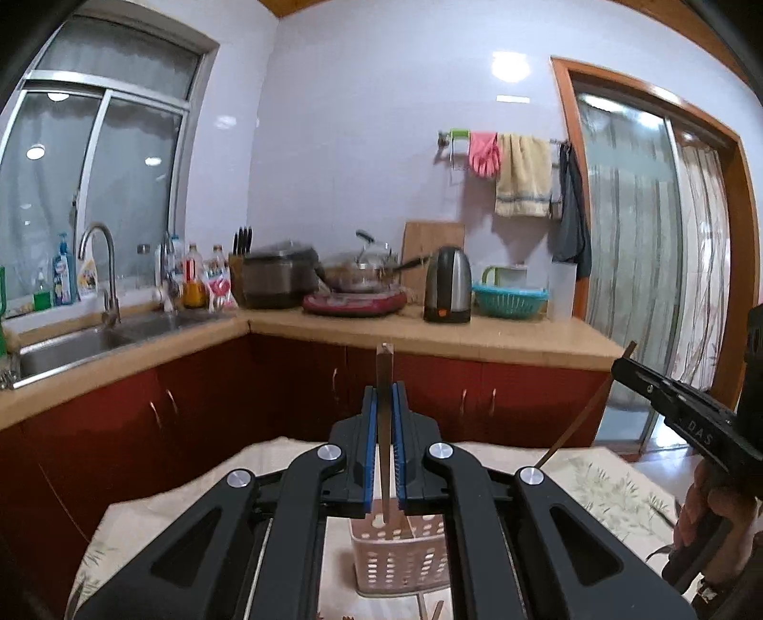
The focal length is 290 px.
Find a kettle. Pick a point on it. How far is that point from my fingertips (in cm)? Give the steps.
Where the fingertips would meet: at (382, 397), depth: about 13.1 cm
Kettle: at (449, 286), depth: about 81.7 cm
Forward = object depth - fingertip depth = 81.7 - 13.1 = 68.6 cm
Right of the fingertips: about 19.0 cm
Down from the fingertips: about -13.3 cm
Distance = sqrt(forward^2 + right^2 + down^2) = sqrt(68.6^2 + 19.0^2 + (-13.3)^2) = 72.4 cm
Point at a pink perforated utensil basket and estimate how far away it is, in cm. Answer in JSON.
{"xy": [400, 558], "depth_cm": 21.6}
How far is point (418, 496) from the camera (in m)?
0.07
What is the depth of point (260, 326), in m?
0.87
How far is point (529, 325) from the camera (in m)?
0.87
